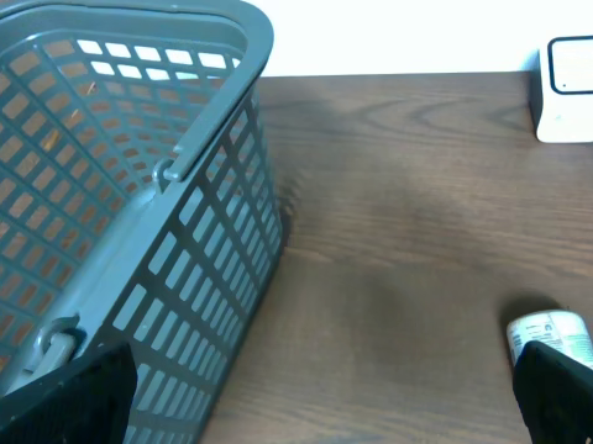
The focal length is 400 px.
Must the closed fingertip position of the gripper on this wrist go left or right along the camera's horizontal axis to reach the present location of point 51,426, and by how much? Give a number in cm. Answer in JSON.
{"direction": "left", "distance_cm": 4.8}

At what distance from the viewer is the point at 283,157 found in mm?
596

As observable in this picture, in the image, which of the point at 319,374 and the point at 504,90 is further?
the point at 504,90

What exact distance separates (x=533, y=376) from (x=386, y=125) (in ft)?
1.769

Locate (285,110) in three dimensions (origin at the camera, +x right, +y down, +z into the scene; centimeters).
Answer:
(-1.6, -18.0, 65.0)

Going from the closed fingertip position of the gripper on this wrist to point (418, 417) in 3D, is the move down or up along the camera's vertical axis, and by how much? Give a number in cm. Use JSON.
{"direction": "down", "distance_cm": 15.6}

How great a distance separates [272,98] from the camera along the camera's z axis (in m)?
0.672

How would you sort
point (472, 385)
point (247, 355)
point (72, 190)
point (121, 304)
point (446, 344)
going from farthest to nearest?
1. point (72, 190)
2. point (247, 355)
3. point (446, 344)
4. point (472, 385)
5. point (121, 304)

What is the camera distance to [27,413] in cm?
6.7

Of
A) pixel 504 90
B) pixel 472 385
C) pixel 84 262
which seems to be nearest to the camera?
pixel 472 385

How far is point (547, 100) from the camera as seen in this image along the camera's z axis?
0.477 meters

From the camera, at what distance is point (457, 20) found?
55.2 cm

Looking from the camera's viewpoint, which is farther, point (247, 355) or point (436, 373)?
point (247, 355)

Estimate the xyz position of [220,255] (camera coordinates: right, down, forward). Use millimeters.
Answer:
(-60, 27, 323)

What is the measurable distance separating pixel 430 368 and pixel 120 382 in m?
0.369

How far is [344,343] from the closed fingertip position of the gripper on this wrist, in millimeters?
355

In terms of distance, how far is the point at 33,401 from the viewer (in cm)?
6.9

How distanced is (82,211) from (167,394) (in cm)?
29.7

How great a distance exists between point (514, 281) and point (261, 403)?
0.996 ft

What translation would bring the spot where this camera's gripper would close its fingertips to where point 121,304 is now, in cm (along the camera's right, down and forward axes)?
(-9.0, 0.6, 10.5)

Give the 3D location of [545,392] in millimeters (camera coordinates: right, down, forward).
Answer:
(53, 37, 82)

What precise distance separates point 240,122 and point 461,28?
438 mm

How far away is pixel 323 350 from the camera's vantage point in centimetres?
43.3

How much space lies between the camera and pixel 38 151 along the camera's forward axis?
436mm

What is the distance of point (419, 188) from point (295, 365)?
271 millimetres

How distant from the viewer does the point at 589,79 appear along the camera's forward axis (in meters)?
0.468

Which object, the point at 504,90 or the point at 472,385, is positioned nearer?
the point at 472,385
